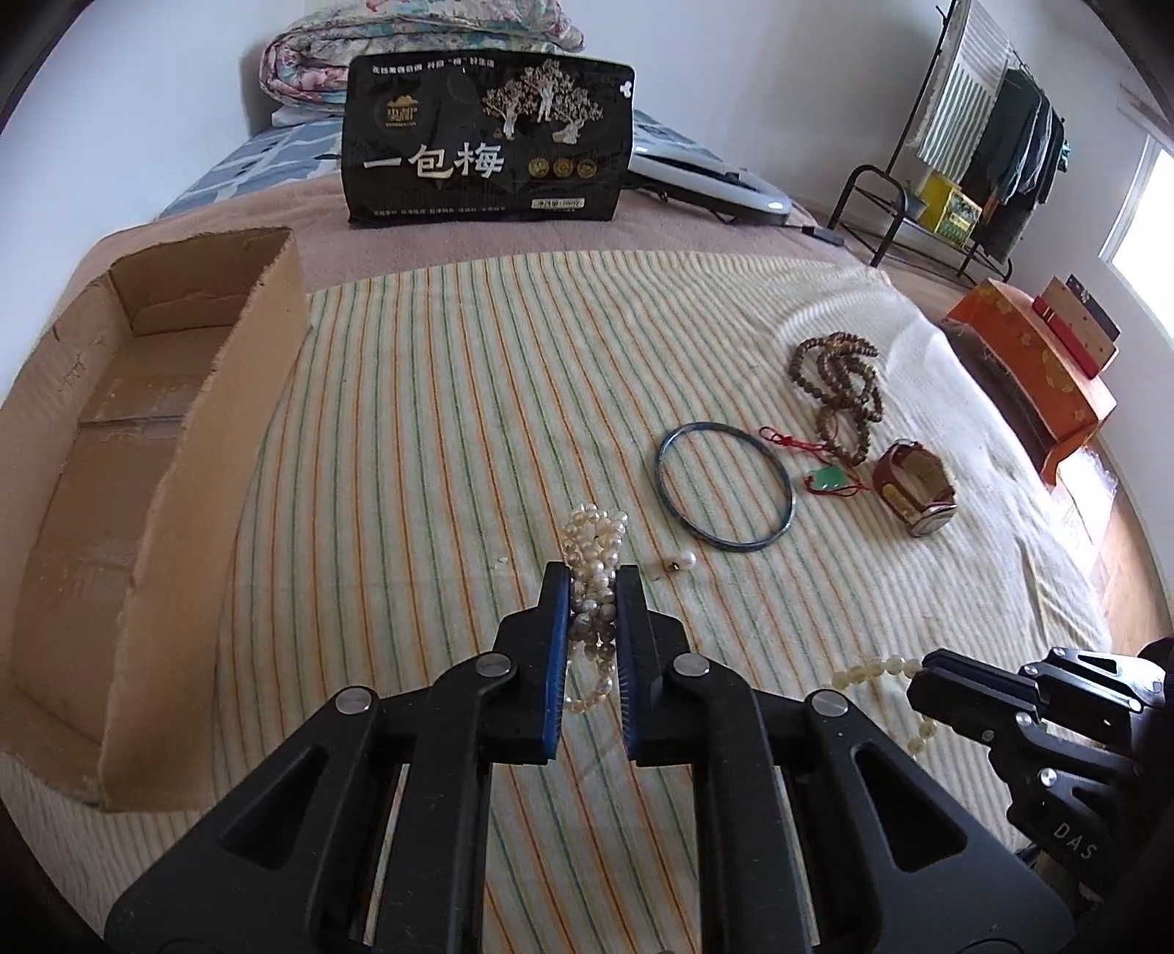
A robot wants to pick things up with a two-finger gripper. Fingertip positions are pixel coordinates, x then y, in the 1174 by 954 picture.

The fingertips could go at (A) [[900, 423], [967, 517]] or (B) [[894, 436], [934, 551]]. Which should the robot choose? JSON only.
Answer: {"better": "B", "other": "slips"}

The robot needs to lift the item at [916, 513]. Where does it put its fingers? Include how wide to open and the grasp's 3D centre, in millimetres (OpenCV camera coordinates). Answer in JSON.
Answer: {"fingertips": [[875, 438], [950, 542]], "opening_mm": 81, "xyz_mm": [195, 16, 219]}

